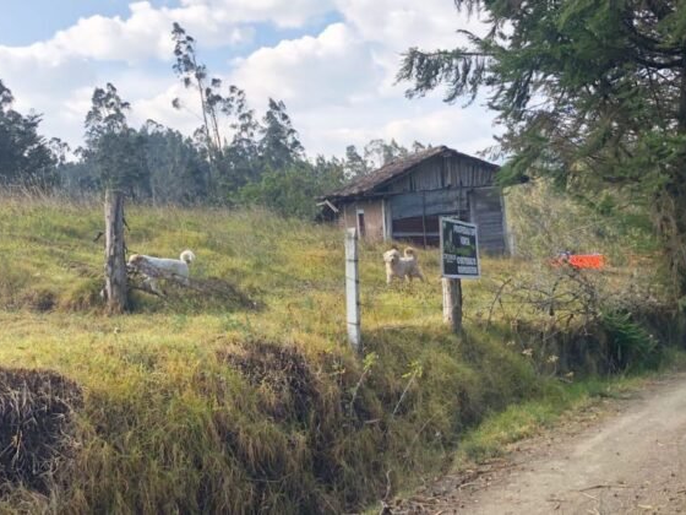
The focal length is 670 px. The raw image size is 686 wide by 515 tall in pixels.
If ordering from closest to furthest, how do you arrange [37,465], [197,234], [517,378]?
[37,465] → [517,378] → [197,234]

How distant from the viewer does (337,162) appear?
58.8 meters

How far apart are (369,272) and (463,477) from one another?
963 centimetres

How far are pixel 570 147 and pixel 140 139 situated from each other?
38.6 meters

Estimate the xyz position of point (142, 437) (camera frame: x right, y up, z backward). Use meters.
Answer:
(-1.39, -1.24, -4.59)

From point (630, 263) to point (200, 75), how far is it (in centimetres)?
3858

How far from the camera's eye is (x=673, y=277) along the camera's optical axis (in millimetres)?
12555

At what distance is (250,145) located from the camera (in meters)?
55.8

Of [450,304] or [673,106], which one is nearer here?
[450,304]

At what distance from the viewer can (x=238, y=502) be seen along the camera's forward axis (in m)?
4.75

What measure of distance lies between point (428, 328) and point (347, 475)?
2.64 m

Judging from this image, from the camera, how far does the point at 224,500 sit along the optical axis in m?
4.72

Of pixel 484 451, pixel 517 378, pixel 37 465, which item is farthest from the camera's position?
pixel 517 378

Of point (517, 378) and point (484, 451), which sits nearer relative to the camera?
point (484, 451)

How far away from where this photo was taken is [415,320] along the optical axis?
8.20 meters

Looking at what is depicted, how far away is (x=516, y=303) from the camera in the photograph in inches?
369

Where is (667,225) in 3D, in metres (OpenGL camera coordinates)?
(6.03, 0.60, -12.54)

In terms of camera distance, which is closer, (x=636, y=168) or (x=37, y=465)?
(x=37, y=465)

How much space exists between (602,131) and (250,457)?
32.8 ft

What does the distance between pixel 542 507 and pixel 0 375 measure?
152 inches

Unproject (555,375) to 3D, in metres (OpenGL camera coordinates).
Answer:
(2.75, -1.53, -8.68)

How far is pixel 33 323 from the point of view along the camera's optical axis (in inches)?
288

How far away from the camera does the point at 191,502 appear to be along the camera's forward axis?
457 cm
